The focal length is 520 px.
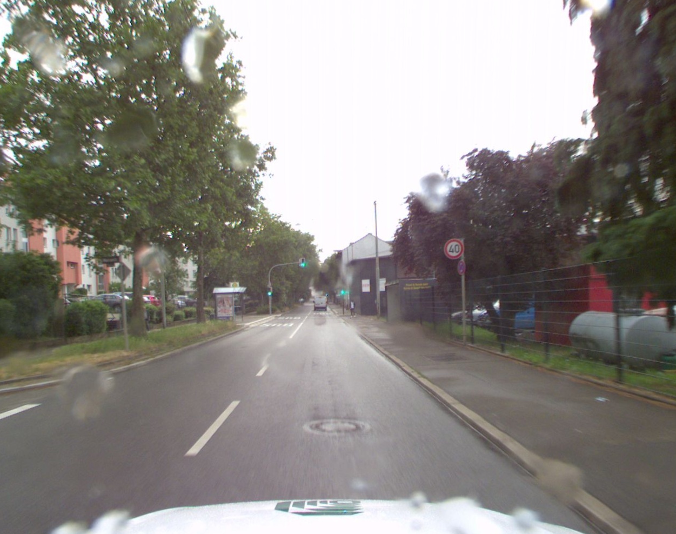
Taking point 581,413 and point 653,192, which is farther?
point 653,192

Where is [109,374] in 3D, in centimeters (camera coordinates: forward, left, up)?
(1159, 525, -243)

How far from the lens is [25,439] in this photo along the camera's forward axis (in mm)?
5959

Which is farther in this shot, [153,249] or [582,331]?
[153,249]

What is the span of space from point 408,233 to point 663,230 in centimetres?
1406

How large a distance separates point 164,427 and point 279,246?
5834cm

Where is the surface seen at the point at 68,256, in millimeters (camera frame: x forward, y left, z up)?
(64890, 34326, 1272)

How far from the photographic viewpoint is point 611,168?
29.4 feet

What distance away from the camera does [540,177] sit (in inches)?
588

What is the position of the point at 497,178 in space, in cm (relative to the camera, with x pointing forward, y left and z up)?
(1660, -482, 264)

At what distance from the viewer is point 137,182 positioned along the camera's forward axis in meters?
14.7

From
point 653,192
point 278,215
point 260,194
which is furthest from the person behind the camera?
point 278,215

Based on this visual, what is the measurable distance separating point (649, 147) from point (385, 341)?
11.8 metres

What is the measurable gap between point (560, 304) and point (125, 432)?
1609 cm

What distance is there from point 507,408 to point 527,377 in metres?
2.70

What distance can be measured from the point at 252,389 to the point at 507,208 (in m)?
10.2

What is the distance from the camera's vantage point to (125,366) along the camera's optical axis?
40.5 ft

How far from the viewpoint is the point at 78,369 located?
11387 mm

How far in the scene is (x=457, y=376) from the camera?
966 cm

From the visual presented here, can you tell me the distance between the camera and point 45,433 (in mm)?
6142

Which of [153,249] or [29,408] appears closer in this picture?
[29,408]

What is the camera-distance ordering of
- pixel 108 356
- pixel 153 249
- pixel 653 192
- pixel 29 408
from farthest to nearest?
pixel 153 249 > pixel 108 356 > pixel 653 192 > pixel 29 408

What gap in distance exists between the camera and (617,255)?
825 cm
